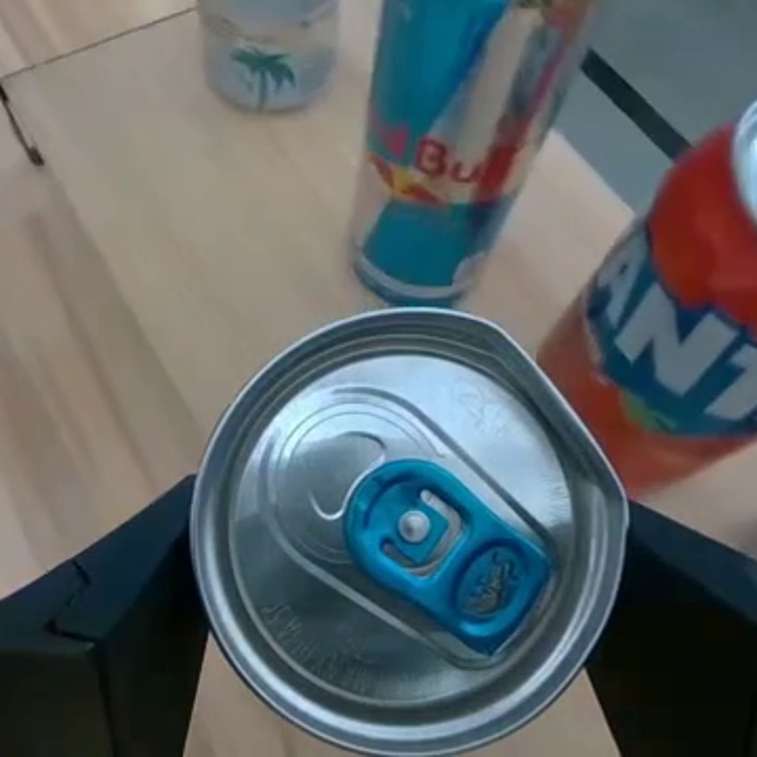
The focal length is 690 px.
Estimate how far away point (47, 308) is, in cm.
30.3
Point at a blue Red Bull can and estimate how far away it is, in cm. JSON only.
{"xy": [461, 148], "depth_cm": 18.3}
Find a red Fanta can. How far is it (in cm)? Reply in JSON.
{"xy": [755, 316], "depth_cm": 13.6}
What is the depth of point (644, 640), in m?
0.079
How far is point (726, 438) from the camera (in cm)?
17.3
